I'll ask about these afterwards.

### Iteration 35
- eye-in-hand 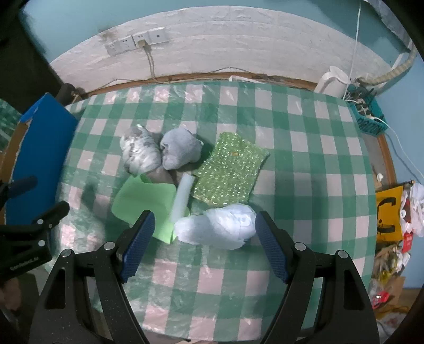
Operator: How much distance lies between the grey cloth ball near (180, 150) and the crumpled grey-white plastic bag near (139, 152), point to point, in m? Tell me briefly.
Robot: About 0.056 meters, straight-line.
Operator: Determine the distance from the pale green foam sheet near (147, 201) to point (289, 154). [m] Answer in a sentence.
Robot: They're about 0.213 meters apart.
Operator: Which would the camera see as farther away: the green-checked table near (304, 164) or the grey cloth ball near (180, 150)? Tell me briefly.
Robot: Probably the green-checked table.
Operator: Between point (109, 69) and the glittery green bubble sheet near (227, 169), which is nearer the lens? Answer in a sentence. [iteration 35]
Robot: That's the glittery green bubble sheet near (227, 169).

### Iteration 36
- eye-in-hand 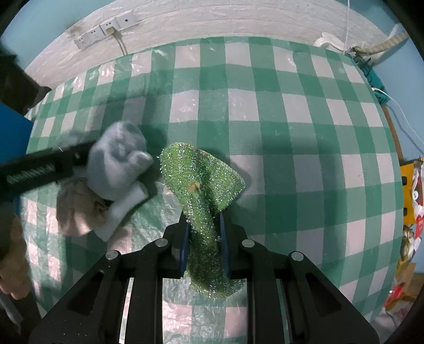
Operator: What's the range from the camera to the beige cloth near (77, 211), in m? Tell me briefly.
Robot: Roughly 0.100 meters from the viewpoint.
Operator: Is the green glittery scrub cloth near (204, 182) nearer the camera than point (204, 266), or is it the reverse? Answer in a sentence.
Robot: Point (204, 266) is closer to the camera.

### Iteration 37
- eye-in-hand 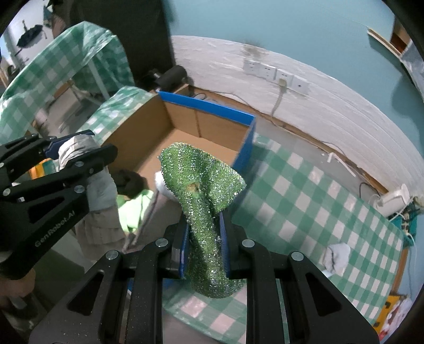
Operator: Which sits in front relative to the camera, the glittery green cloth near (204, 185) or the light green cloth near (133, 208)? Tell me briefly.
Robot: Should be the glittery green cloth.
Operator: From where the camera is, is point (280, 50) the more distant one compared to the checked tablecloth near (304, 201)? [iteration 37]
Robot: Yes
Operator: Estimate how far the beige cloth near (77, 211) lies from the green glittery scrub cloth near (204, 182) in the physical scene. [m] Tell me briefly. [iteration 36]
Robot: Around 0.108 meters, point to point.
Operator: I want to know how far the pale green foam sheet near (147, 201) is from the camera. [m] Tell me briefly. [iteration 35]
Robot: 0.191 meters from the camera.
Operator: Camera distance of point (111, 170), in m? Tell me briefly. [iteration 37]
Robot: Looks like 0.301 meters.
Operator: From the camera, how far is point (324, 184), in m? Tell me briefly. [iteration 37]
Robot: Approximately 0.294 meters.
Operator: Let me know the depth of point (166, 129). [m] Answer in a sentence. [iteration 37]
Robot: That's 0.406 meters.
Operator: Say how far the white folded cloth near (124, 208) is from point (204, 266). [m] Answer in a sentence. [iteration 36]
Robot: The distance is about 0.079 meters.
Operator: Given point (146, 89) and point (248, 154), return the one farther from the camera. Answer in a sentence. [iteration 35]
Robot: Point (146, 89) is farther.
